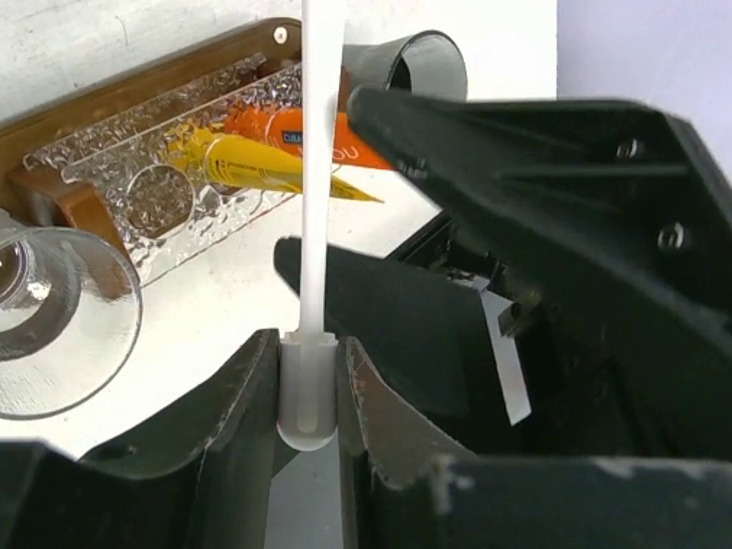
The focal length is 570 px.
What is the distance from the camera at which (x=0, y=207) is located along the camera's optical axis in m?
0.29

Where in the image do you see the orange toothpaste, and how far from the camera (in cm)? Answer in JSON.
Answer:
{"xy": [279, 126], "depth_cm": 33.1}

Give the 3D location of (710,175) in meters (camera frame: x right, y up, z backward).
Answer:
(0.079, 0.023, -0.136)

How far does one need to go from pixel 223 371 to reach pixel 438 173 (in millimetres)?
63

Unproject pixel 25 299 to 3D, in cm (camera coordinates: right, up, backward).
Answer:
(-18.3, -1.3, -29.2)

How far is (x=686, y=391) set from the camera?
0.11m

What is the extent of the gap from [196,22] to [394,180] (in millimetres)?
264

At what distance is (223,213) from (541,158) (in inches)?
8.69

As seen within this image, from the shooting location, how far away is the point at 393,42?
35.1cm

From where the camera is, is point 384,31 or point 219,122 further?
point 384,31

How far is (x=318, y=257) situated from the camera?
0.468 feet

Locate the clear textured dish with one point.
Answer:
[141,180]

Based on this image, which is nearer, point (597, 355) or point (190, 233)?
point (597, 355)

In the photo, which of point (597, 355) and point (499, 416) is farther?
point (499, 416)

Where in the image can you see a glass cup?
(18, 310)

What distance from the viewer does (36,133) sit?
0.30 meters

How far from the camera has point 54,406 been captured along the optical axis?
0.763ft

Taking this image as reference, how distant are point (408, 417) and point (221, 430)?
0.095 ft

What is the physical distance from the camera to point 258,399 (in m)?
0.10

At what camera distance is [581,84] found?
0.80m

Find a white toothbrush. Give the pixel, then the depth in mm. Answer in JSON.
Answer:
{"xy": [318, 202], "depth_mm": 141}
